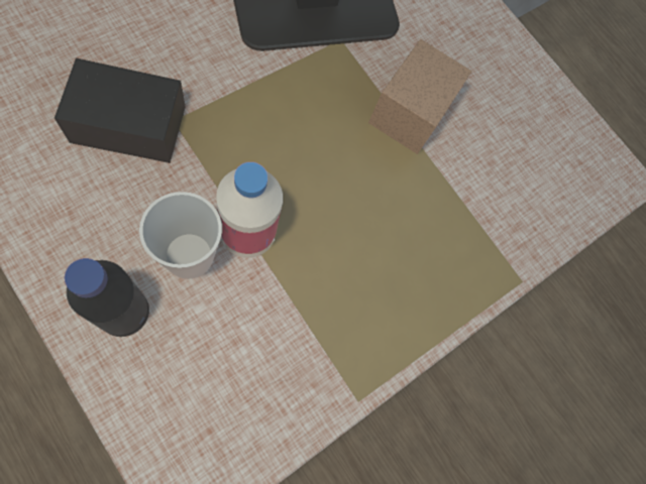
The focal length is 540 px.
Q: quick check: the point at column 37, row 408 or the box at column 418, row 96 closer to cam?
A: The box at column 418, row 96
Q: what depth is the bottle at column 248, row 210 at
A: Approximately 51.1 cm
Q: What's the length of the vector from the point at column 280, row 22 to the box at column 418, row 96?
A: Approximately 22.1 cm
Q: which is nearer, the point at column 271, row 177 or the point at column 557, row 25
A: The point at column 271, row 177
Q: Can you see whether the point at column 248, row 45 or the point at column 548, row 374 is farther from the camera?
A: The point at column 548, row 374
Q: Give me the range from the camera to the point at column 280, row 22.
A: Approximately 71.8 cm
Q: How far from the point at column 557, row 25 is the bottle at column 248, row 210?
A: Approximately 184.5 cm
